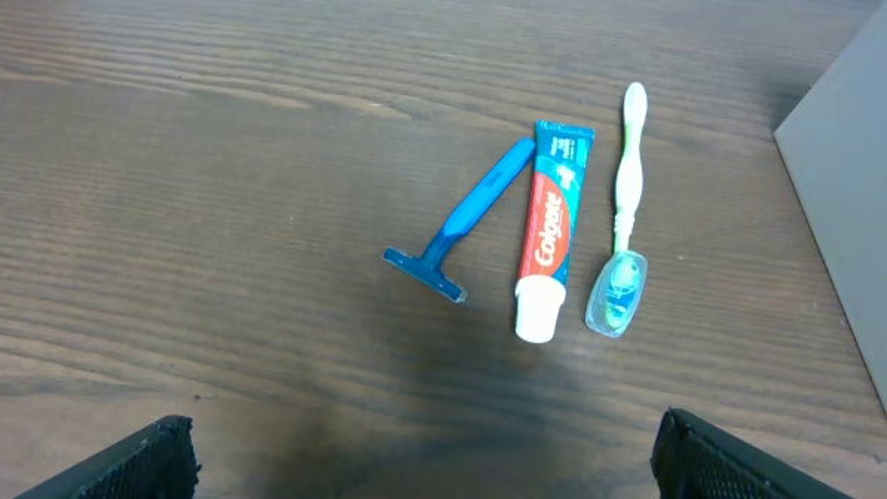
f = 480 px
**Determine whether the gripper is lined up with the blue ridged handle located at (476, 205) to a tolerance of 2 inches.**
yes

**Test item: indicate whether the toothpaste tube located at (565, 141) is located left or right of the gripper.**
I'd say right.

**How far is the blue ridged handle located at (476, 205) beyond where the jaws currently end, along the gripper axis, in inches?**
6.2 inches along the approach axis.

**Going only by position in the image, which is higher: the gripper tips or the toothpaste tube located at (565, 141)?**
In the image, the toothpaste tube located at (565, 141) appears higher than the gripper tips.

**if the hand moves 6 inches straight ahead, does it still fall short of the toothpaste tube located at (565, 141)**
yes

